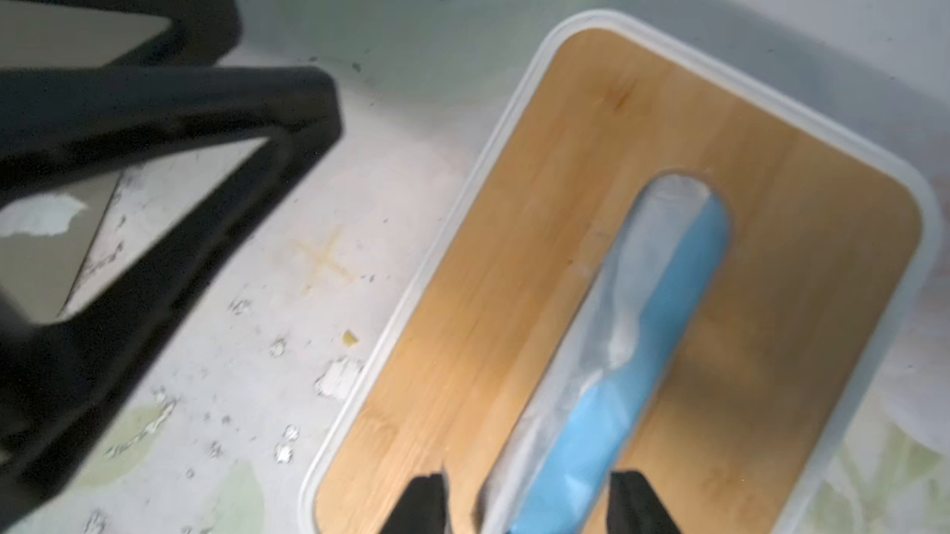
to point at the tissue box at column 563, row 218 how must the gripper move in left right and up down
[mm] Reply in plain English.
15 mm right and 14 mm up to line up with the tissue box at column 563, row 218.
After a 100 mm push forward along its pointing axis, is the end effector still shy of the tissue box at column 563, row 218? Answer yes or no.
no
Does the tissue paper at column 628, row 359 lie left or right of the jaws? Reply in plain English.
That's right.
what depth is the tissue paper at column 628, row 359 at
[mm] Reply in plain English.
That's 146 mm.
